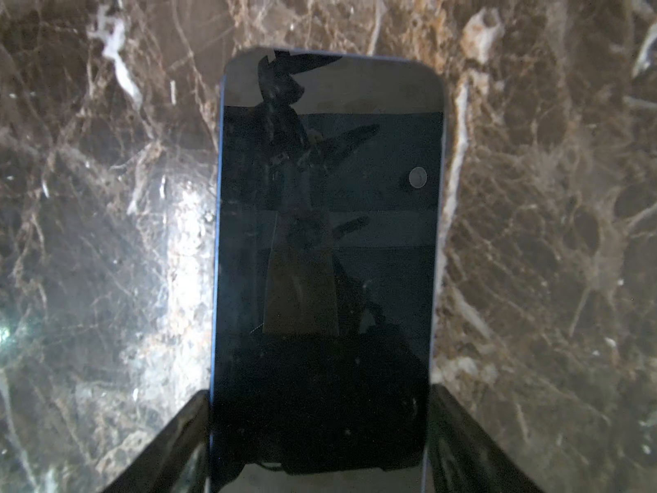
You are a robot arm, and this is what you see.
Need depth of point <221, 204> from the camera.
A: 9.1 centimetres
B: 17.8 centimetres
Answer: A
What's the z-distance of point <364, 398> from the camera?
A: 15.1 centimetres
B: 23.6 centimetres
C: 9.7 centimetres
Answer: C
How far does the dark-screened phone at <327, 235> lie from the point of view of this shot?
A: 5.2 centimetres
B: 16.8 centimetres
C: 9.3 centimetres
Answer: C
What's the distance to point <1, 73> from the camera position?
A: 5.7 centimetres
B: 14.0 centimetres
C: 8.9 centimetres
Answer: C
Estimate how far from the lens point <146, 23> is.
A: 9.1 centimetres
B: 19.5 centimetres
Answer: A
the camera and point <396, 25> less than 6 centimetres apart?
A: No
B: Yes
Answer: A
Camera distance of point <267, 86>?
A: 2.4 centimetres
B: 9.1 centimetres
C: 4.7 centimetres
Answer: B
